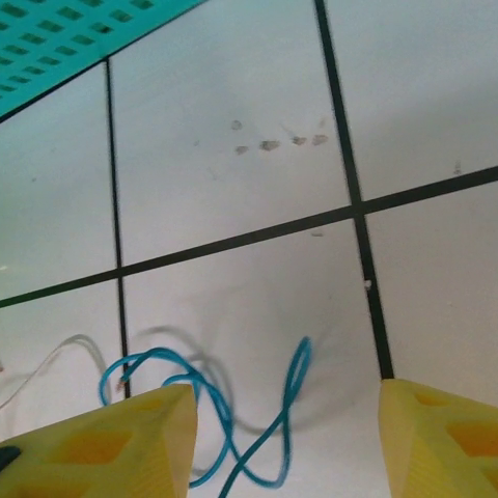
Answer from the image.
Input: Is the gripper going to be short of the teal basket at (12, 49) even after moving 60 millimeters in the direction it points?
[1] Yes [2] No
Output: 1
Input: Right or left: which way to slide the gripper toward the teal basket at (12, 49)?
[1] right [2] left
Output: 2
